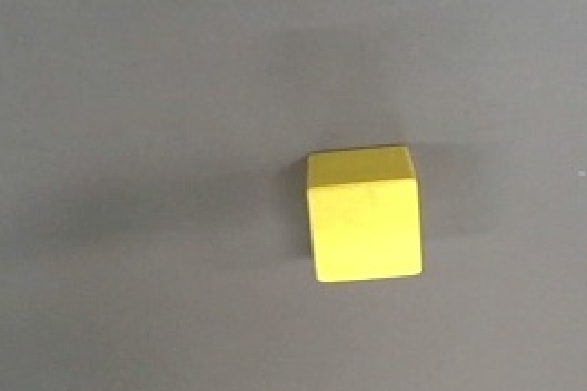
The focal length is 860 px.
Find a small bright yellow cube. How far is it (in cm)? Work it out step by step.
Position in the image: (363, 192)
Edge pixels: (358, 151), (369, 279)
Span in pixels = √((369 - 358)² + (279 - 151)²) = 128 px
Physical span ≈ 6.2 cm
Distance from the camera = focal length · physical span / span in pixels = 860 · 6.2 / 128 = 41.7 cm
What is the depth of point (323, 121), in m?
0.423
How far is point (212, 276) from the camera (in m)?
0.457
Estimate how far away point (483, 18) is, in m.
0.404
